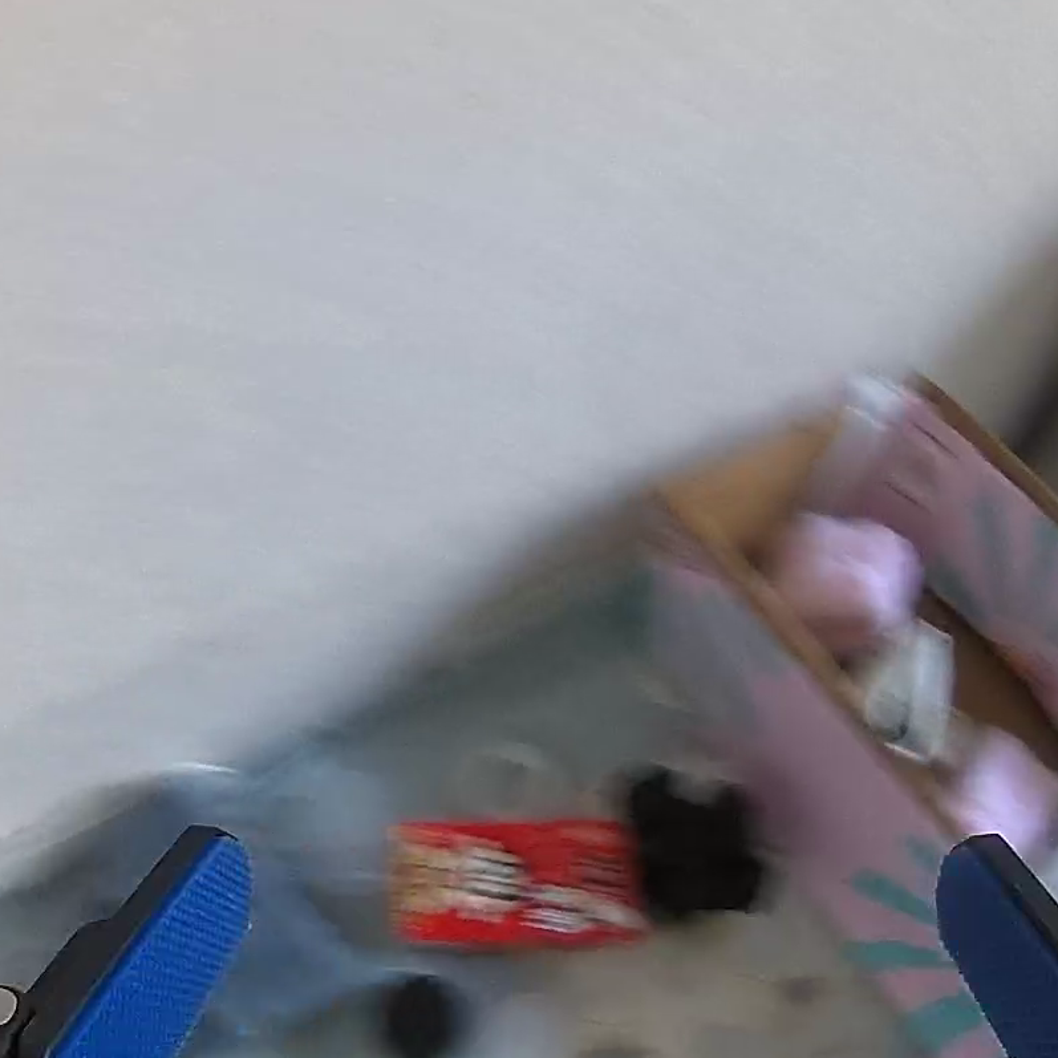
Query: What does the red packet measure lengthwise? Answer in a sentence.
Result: That's around 0.097 m.
